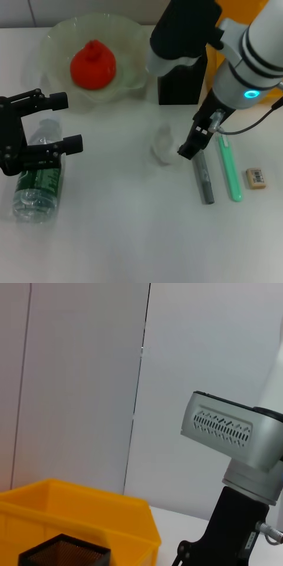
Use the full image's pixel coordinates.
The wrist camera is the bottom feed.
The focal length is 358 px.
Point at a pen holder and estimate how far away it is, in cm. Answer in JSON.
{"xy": [65, 551], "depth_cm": 44.2}
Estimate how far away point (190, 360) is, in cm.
91.0
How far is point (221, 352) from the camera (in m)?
0.892
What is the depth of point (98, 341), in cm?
72.6
